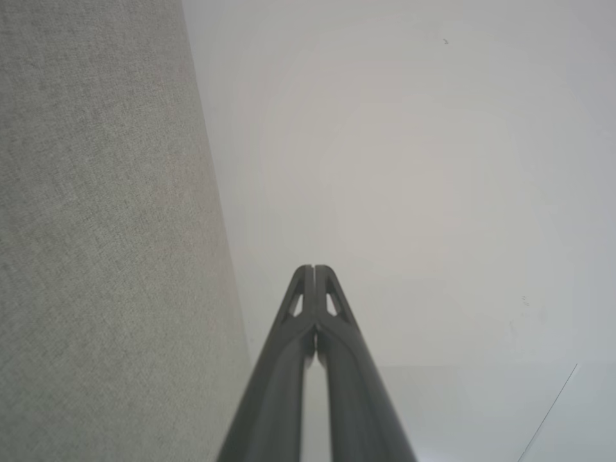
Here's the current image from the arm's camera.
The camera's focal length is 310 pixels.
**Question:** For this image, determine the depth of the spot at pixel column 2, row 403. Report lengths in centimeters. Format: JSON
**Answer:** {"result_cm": 13}

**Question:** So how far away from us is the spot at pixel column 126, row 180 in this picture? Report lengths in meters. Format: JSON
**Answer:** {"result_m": 0.22}

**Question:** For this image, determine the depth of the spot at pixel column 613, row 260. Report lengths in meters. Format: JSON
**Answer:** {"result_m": 0.57}

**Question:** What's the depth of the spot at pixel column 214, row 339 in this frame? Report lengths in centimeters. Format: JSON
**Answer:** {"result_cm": 36}

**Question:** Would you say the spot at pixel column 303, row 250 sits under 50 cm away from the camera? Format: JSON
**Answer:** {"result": false}

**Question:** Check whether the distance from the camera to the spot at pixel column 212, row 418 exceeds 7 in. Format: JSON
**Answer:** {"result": true}

